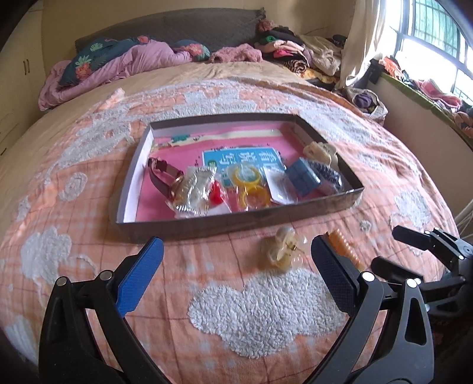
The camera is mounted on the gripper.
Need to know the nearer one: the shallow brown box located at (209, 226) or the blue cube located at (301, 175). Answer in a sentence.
Checking the shallow brown box located at (209, 226) against the blue cube located at (301, 175), the one with less depth is the shallow brown box.
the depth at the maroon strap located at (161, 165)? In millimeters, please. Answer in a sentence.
From the viewpoint of this photo, the maroon strap located at (161, 165) is 251mm away.
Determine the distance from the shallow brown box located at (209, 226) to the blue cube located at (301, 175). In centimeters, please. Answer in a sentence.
The 3D distance between the shallow brown box located at (209, 226) and the blue cube located at (301, 175) comes to 12.7cm.
